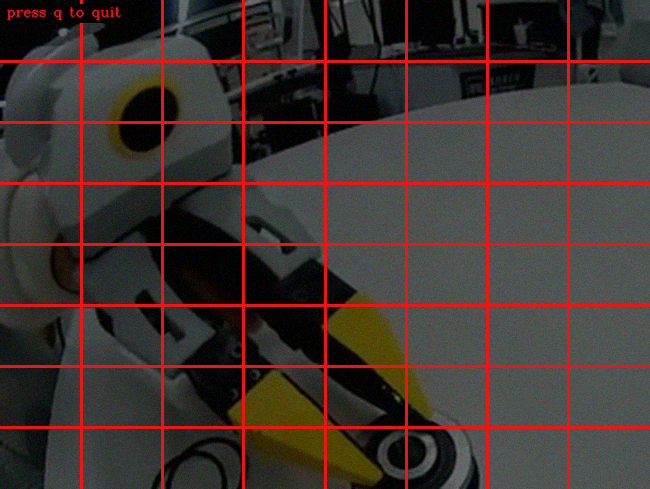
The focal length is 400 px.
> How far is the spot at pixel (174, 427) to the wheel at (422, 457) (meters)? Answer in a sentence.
The distance is about 0.130 metres.
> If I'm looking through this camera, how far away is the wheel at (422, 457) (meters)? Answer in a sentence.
It's 0.107 metres away.
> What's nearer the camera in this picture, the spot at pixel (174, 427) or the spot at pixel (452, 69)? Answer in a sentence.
That would be the spot at pixel (174, 427).
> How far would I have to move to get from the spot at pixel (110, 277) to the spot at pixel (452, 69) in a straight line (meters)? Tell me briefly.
~2.139 metres
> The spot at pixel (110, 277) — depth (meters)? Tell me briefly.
Around 0.122 metres.
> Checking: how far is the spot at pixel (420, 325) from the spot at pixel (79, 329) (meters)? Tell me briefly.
Best guess: 0.305 metres.
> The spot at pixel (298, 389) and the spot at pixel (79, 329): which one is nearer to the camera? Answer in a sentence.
The spot at pixel (298, 389) is the nearer one.
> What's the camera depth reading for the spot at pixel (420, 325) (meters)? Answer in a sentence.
The camera is 0.188 metres from the spot at pixel (420, 325).
